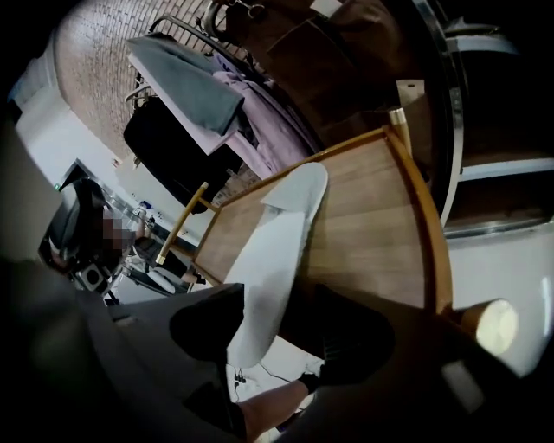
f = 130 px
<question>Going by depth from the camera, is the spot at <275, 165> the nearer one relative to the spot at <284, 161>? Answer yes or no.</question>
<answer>no</answer>
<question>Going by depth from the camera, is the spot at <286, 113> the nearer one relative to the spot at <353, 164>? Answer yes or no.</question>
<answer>no</answer>
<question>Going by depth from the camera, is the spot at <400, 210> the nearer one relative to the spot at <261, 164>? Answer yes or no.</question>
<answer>yes</answer>
